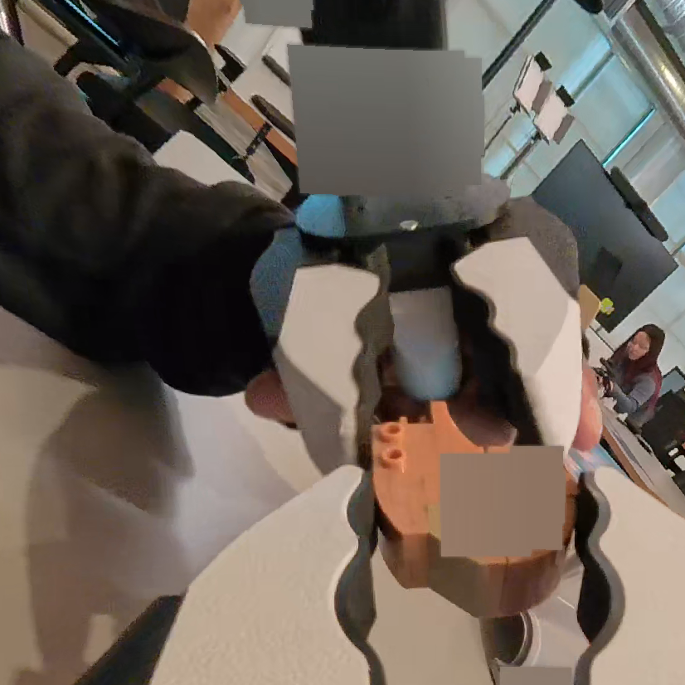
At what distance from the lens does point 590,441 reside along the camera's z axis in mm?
205

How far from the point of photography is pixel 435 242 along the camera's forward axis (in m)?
0.23

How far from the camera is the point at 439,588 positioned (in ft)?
0.39

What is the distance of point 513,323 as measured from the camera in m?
0.18

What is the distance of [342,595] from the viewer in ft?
0.29

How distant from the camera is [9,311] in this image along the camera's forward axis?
0.35 meters

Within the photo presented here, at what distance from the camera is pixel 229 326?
1.095 feet

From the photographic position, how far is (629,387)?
13.496 ft

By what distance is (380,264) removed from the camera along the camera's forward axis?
0.23m
